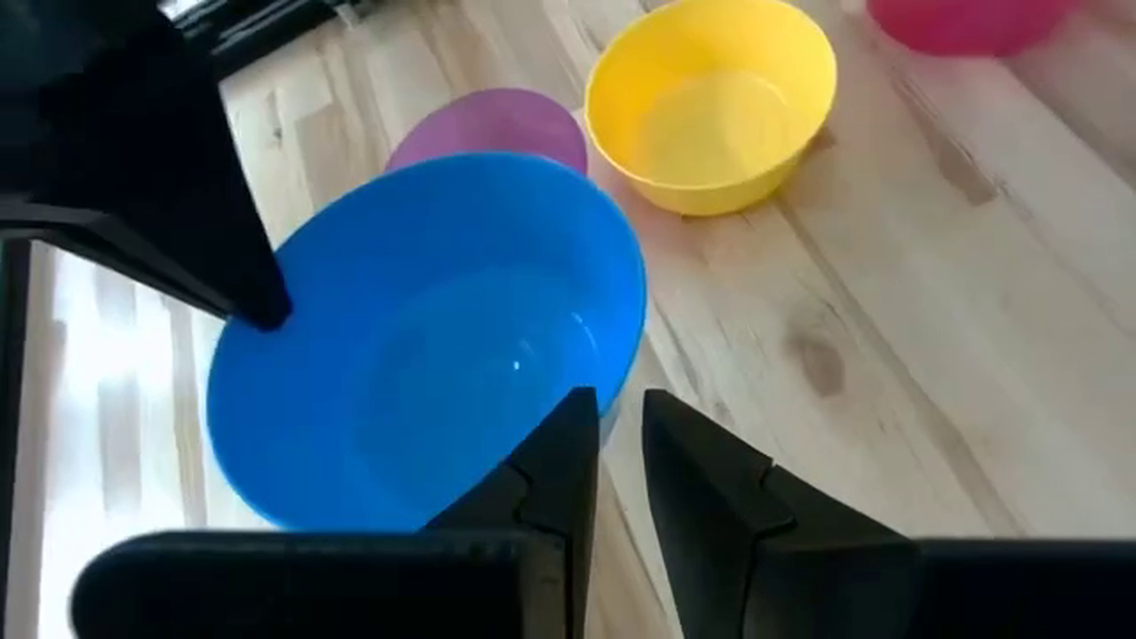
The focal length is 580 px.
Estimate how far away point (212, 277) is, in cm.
15.0
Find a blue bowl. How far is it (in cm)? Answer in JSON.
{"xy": [464, 274], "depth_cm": 19.3}
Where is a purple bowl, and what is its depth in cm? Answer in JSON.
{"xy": [515, 121], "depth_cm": 32.7}
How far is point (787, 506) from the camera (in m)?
0.063
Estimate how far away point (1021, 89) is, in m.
0.285
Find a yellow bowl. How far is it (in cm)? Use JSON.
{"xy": [712, 82], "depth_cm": 33.2}
